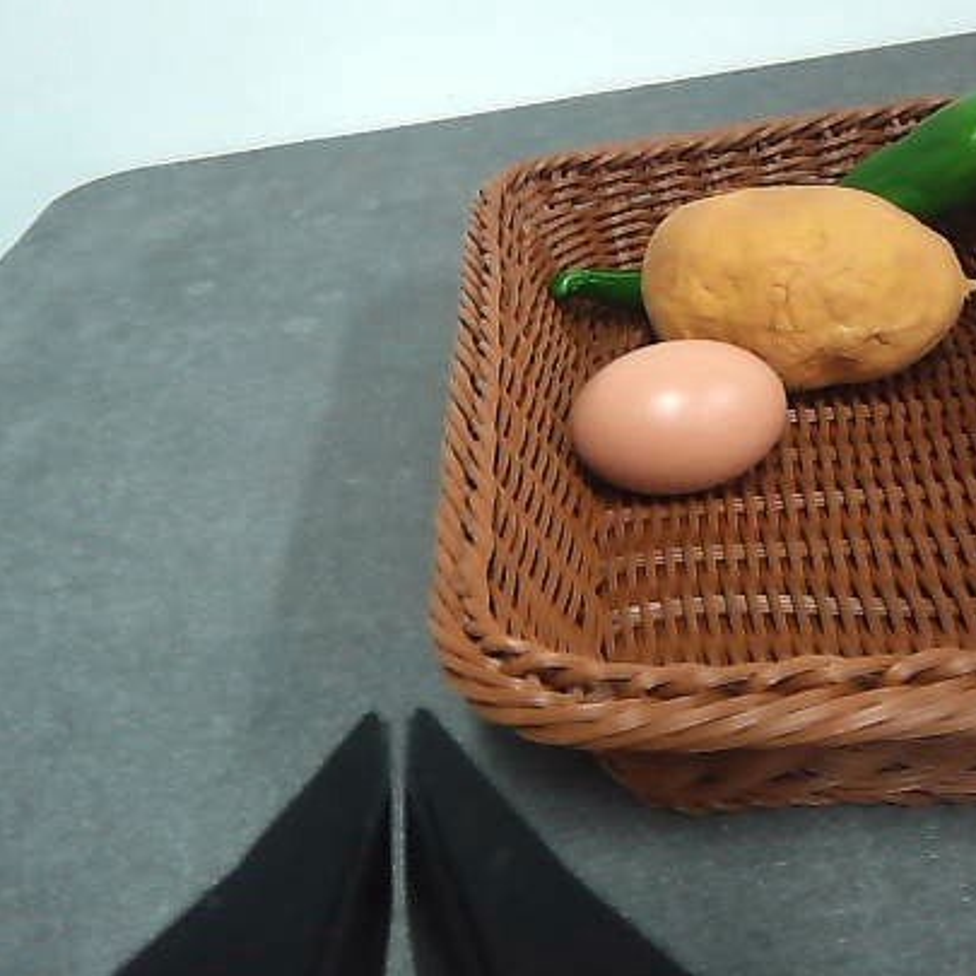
Prompt: If the image were mistakenly rotated a full 360 degrees, which side of centre would the orange lumpy fruit @ <808, 285> land on, left or right?
Response: right

Prompt: Hit the orange lumpy fruit @ <808, 285> from its right side, as seen in the image: would it move toward the picture's middle?
Response: yes

